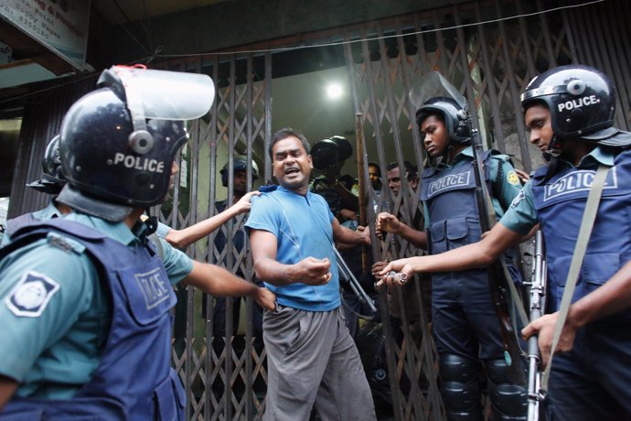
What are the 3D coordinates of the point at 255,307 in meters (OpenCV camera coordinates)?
(-0.59, 0.95, 3.53)

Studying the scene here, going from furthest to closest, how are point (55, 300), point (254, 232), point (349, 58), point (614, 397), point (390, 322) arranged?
point (349, 58), point (390, 322), point (254, 232), point (614, 397), point (55, 300)

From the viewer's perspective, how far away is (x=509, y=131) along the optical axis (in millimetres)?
3203

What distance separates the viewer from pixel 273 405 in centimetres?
213

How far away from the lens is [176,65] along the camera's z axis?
4.00m

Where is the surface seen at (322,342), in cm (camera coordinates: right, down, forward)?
(4, 81, 220)

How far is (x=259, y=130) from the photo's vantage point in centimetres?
354

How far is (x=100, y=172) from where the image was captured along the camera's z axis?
1.14 metres

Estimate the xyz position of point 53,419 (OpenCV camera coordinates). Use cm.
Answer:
(-65, 52, 89)

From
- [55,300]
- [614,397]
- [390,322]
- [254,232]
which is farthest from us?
[390,322]

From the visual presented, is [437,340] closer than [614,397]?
No

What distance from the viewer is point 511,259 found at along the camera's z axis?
2.48 metres

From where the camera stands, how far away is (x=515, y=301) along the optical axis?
2016 mm

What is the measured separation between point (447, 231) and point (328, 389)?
1319 mm

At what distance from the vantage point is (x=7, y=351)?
79cm

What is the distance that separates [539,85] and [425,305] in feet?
5.84

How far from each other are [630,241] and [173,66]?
422 cm

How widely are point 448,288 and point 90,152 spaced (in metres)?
2.11

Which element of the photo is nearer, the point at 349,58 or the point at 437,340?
the point at 437,340

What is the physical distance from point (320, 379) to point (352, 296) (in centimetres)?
172

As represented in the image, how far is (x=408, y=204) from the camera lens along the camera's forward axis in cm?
309

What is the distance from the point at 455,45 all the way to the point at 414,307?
253 centimetres
